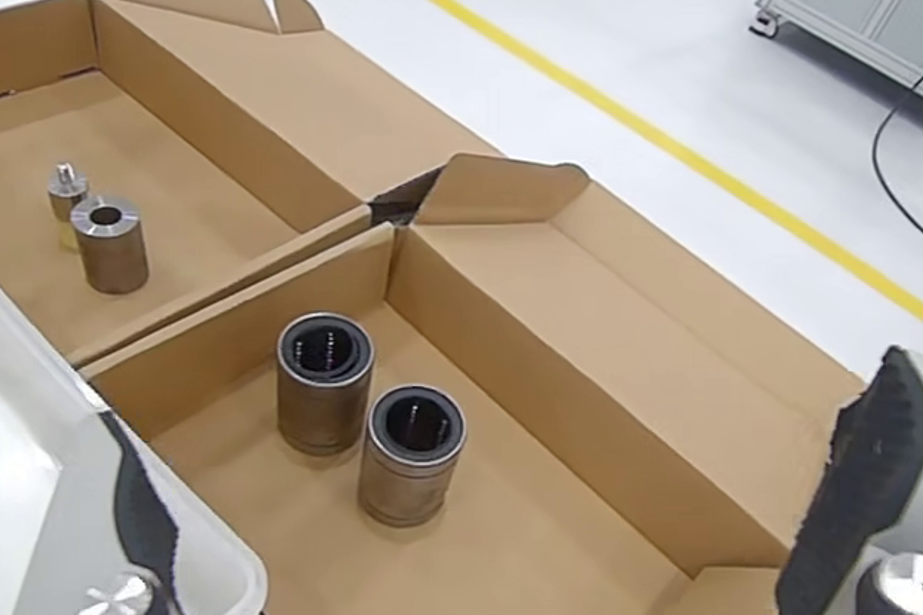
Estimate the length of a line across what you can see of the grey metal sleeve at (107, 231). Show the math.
Real size ~ 6.2 cm
Edge pixels: (97, 196), (127, 293)
Apparent size = sqrt((127 - 97)**2 + (293 - 196)**2) = 102 px
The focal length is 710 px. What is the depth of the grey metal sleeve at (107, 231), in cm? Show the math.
Distance from the camera = focal length * real size / apparent size = 710 * 6.2 / 102 = 43.2 cm
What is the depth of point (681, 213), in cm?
182.7
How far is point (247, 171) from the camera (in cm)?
53.3
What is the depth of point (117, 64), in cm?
56.6
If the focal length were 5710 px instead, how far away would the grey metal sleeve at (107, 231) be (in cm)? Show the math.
Distance from the camera = focal length * real size / apparent size = 5710 * 6.2 / 102 = 347.1 cm
